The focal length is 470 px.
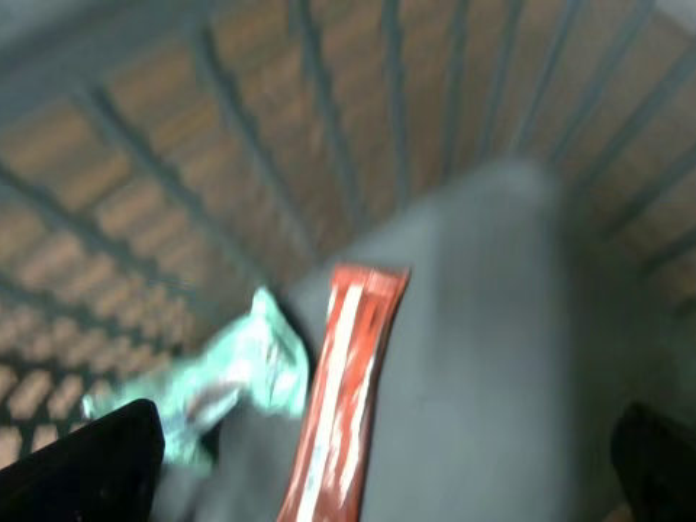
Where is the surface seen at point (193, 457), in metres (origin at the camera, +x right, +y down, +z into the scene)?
(-0.095, 0.122, 0.297)

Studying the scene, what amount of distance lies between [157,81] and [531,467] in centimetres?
28.7

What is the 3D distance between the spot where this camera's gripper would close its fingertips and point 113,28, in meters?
0.13

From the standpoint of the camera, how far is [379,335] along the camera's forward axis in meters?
0.31

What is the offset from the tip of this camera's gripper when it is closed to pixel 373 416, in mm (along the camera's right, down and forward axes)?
(10, 67, 209)

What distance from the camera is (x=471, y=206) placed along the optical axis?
342 mm

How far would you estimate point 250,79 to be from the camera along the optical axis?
0.17 meters

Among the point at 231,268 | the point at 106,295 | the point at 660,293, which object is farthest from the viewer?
the point at 660,293

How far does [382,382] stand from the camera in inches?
12.23

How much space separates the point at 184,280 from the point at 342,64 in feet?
0.45

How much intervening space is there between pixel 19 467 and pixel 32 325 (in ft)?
0.56

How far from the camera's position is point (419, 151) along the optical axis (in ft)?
0.94

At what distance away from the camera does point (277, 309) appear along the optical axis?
1.055 feet

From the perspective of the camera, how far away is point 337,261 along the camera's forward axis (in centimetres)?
33.6

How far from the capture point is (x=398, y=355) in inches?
12.36

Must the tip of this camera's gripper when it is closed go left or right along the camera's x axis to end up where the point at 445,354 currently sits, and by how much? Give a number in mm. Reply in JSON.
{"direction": "right", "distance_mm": 59}

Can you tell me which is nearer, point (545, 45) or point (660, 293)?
point (545, 45)

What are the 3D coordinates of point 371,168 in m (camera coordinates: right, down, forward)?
(0.014, -0.053, 0.270)

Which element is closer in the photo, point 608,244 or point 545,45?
point 545,45

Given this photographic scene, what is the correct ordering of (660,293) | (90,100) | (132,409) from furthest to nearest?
(660,293) > (90,100) > (132,409)

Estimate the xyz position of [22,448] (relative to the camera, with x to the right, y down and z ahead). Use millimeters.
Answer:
(-162, 94, 245)

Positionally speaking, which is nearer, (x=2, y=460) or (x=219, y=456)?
(x=2, y=460)

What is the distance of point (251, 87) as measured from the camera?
17.7 cm

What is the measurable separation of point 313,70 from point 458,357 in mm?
205

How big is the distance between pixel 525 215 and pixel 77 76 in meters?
0.28

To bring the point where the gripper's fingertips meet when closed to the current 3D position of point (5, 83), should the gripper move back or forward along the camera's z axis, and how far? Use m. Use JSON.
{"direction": "forward", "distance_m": 0.035}

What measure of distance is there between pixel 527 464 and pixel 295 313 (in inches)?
7.07
